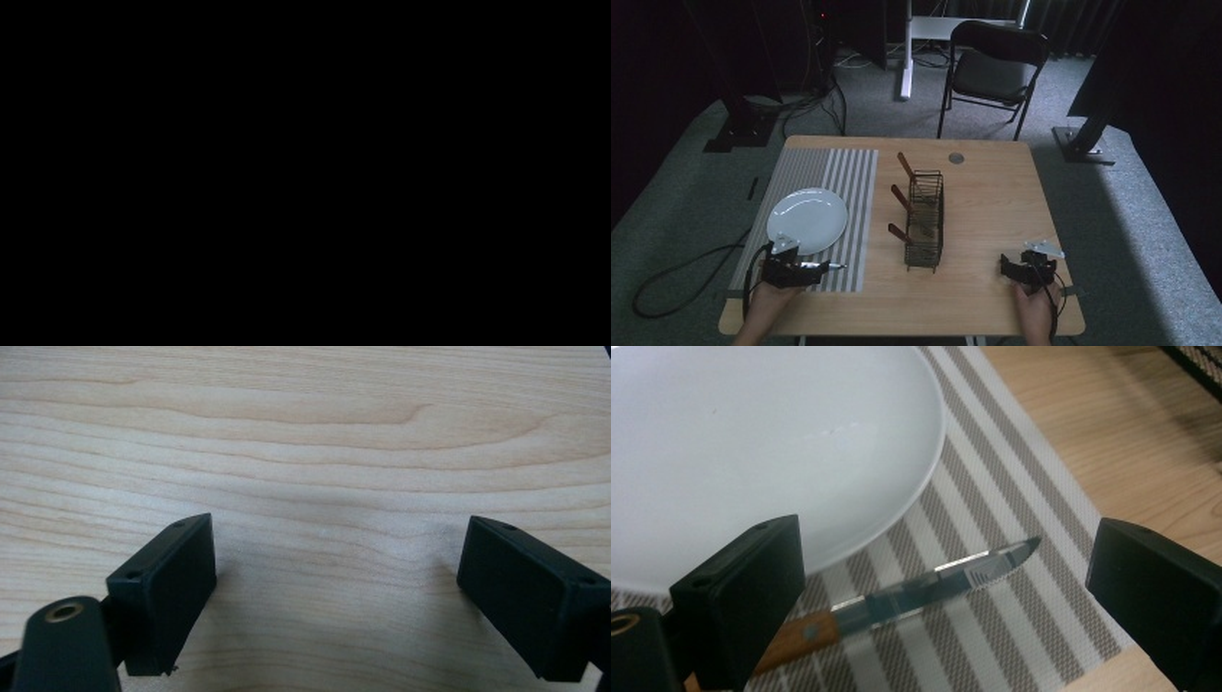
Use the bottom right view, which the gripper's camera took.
Depth to the knife @ column 929, row 584, please. (in inches) Answer in a sentence.
It's roughly 5.5 inches from the lens.

Would the plate @ column 754, row 439 be more than 10 inches from the camera in this shot?
No.

Which is nearest the camera out of the surface at column 931, row 535 and the surface at column 883, row 600? Tell me briefly.
Looks like the surface at column 883, row 600.

